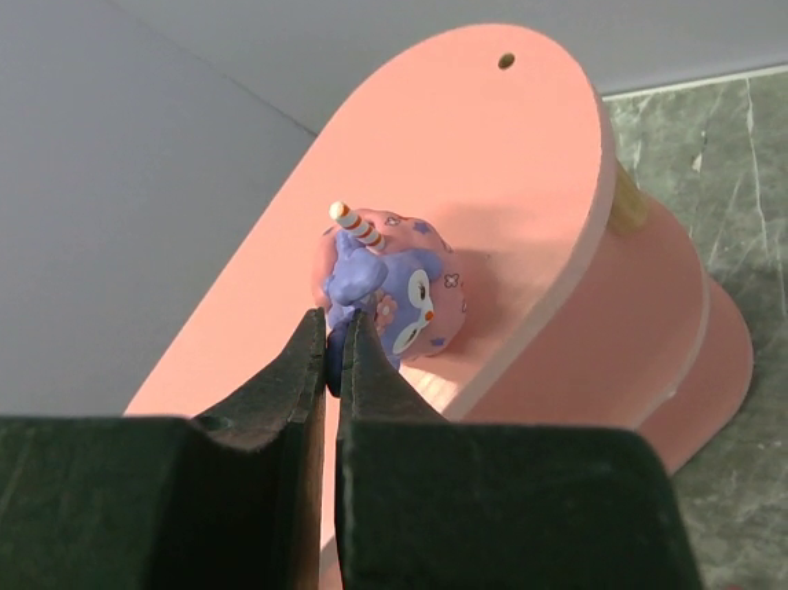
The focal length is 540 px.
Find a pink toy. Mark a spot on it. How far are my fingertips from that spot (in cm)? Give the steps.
Where the fingertips would meet: pixel (339, 324), depth ≈ 14.9 cm
Pink toy: pixel (382, 263), depth ≈ 17.3 cm
Forward = object depth - fingertip depth = 17.3 - 14.9 = 2.4 cm
Right of the fingertips ≈ 1.3 cm
Down from the fingertips ≈ -1.6 cm
Distance = √(forward² + right² + down²) = √(2.4² + 1.3² + (-1.6)²) = 3.2 cm
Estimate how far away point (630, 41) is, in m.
0.536
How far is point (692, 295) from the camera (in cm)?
31.2
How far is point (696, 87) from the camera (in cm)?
54.9
